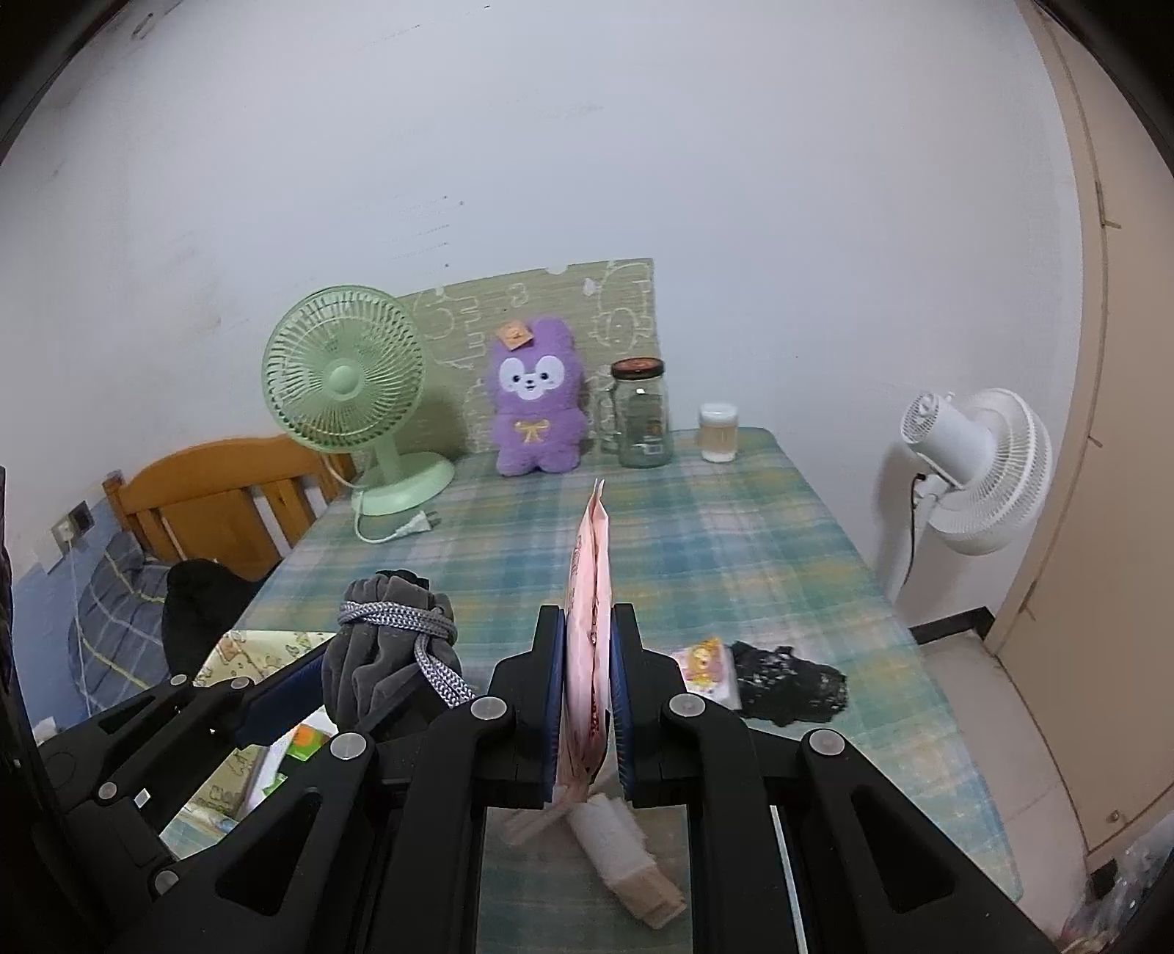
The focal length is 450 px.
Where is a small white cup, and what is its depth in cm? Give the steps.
Location: (717, 431)
Edge pixels: (717, 403), (717, 463)
Span in the image = 463 - 403 = 60 px
Real span ≈ 8.3 cm
Distance from the camera = focal length * real span / span in the image = 450 * 8.3 / 60 = 62.3 cm
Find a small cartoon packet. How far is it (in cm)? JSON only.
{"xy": [705, 665], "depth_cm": 27.1}
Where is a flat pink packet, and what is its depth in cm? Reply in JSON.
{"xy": [588, 624], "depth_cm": 10.9}
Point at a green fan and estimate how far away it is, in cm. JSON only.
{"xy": [353, 396], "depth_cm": 48.0}
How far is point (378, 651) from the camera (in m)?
0.130
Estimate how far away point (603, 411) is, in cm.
70.6
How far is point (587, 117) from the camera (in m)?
0.467
